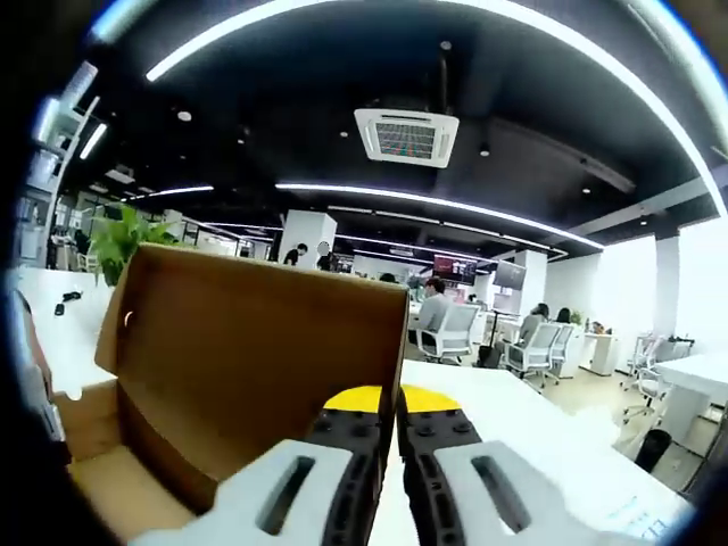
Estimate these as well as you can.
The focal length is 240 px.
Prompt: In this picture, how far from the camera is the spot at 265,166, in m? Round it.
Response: 3.2 metres

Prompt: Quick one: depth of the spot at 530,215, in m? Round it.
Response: 3.6 metres

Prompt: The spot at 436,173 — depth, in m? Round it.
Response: 3.1 metres

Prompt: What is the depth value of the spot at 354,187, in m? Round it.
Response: 3.7 metres

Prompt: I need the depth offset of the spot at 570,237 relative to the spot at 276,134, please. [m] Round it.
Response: 1.3 metres

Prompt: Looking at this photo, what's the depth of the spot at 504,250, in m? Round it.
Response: 5.5 metres

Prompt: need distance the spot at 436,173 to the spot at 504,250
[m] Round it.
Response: 3.4 metres

